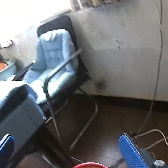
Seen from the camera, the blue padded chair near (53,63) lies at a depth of 1.090 meters.
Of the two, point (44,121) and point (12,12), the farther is point (12,12).
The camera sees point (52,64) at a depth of 1.102 meters.
